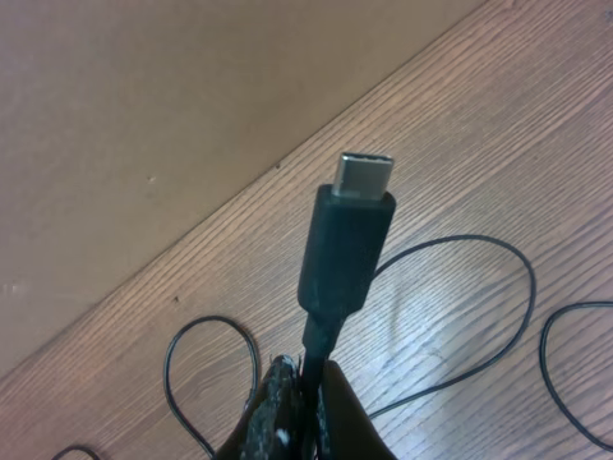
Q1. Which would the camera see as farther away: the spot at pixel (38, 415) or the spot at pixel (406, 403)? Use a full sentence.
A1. For the spot at pixel (38, 415) versus the spot at pixel (406, 403), the deeper object is the spot at pixel (38, 415).

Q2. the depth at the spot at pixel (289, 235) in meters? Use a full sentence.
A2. The image puts the spot at pixel (289, 235) at a depth of 0.481 m.

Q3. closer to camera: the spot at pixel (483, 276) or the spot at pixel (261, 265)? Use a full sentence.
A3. Checking the spot at pixel (483, 276) against the spot at pixel (261, 265), the one with less depth is the spot at pixel (483, 276).

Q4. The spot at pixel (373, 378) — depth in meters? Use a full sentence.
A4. Relative to the camera, the spot at pixel (373, 378) sits at a depth of 0.413 m.

